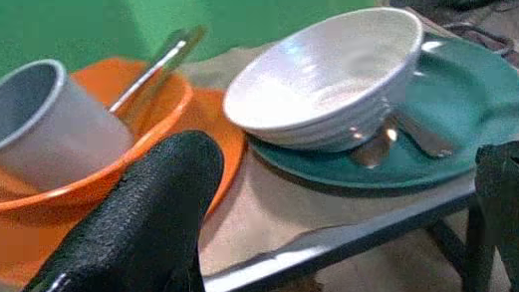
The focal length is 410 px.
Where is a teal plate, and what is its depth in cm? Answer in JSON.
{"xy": [465, 93], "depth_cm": 34.3}
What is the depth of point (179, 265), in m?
0.074
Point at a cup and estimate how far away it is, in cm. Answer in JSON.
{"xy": [54, 137], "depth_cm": 25.3}
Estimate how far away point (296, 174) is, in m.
0.293
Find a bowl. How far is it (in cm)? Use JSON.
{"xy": [322, 90], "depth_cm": 36.2}
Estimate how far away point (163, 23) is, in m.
0.469
